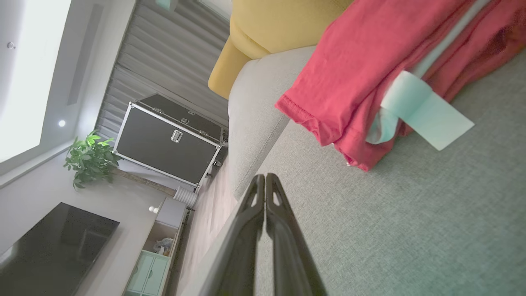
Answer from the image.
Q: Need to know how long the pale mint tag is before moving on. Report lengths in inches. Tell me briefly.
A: At its longest, the pale mint tag measures roughly 2.2 inches.
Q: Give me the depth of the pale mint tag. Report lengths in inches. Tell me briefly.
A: From the viewpoint of this photo, the pale mint tag is 5.2 inches away.
